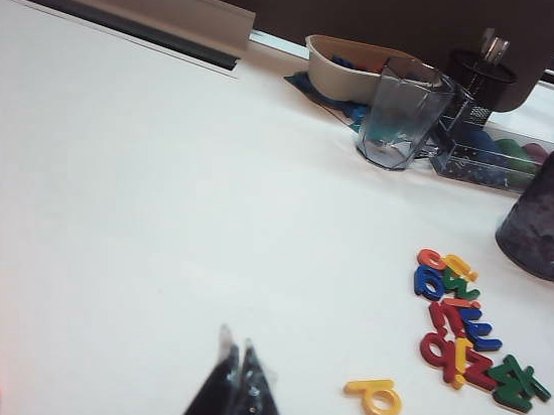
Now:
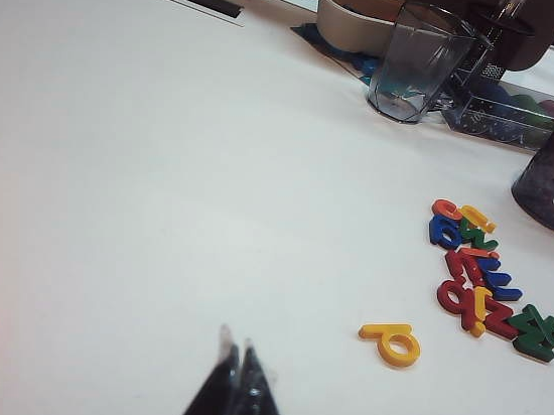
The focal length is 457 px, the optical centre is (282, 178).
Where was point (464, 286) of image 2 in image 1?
[446, 338]
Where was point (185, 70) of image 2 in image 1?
[183, 126]
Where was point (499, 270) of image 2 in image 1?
[480, 320]
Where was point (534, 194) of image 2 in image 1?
[516, 241]
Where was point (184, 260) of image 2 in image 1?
[179, 321]
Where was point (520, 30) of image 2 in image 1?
[501, 78]
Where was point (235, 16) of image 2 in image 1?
[231, 69]
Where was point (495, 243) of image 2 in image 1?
[477, 292]
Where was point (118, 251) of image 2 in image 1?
[117, 315]
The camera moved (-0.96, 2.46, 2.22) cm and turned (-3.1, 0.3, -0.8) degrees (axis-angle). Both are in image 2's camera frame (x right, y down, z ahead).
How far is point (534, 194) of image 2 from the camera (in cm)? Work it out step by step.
In image 1: (516, 241)
Lens distortion: small
Corrected for the turn = (516, 241) rotated by (3.1, -0.3, 0.8) degrees = (511, 219)
Parallax in y = 219 - 194 = 25 px
Pixels from centre = 219 - 178 = 41 px
Depth = (focal length * move down - pixels from centre * move ahead) / parallax = (457 * 2.46 - 41 * 2.22) / 25 = (1124.22 - 91.02) / 25 = 1033.2 / 25 = 41.3 cm
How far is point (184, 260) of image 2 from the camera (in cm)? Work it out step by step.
In image 1: (179, 321)
Lens distortion: small
Corrected for the turn = (179, 321) rotated by (3.1, -0.3, 0.8) degrees = (176, 293)
Parallax in y = 293 - 260 = 33 px
Pixels from centre = 293 - 178 = 115 px
Depth = (focal length * move down - pixels from centre * move ahead) / parallax = (457 * 2.46 - 115 * 2.22) / 33 = (1124.22 - 255.3) / 33 = 868.92 / 33 = 26.3 cm
